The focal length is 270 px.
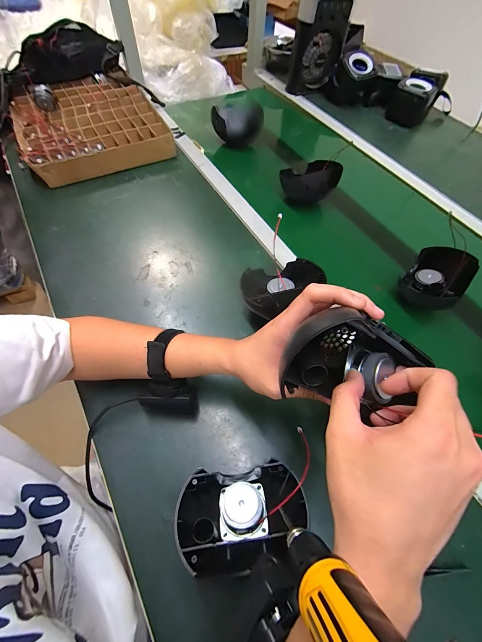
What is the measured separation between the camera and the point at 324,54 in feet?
2.731

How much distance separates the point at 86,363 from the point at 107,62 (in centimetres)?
89.6

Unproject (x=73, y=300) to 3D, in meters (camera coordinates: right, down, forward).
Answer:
(-0.293, -0.035, 0.475)

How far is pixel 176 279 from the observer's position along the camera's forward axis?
502 mm

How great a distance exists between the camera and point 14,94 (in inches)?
27.83

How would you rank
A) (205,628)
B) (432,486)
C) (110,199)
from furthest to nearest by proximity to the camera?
(110,199)
(205,628)
(432,486)

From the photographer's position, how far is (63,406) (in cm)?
62.9

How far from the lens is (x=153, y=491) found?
33.8 cm

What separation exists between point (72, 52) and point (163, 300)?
2.588ft

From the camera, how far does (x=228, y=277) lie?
508 mm

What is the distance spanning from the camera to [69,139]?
2.000ft

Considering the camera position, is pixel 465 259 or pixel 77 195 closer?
pixel 465 259

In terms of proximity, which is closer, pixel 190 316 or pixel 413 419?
pixel 413 419

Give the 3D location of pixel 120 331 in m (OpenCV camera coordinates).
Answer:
(-0.152, 0.014, 0.344)

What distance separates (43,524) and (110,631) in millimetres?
139

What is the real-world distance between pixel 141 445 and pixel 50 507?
0.113 metres

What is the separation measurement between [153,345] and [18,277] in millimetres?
1253

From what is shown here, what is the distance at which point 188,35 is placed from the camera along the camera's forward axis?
92.5cm

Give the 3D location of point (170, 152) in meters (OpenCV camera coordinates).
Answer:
(-0.173, -0.414, 0.666)

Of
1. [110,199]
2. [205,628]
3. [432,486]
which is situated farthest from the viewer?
[110,199]

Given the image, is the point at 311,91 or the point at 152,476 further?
the point at 311,91

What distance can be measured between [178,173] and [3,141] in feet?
1.422

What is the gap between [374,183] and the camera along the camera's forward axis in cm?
102.9
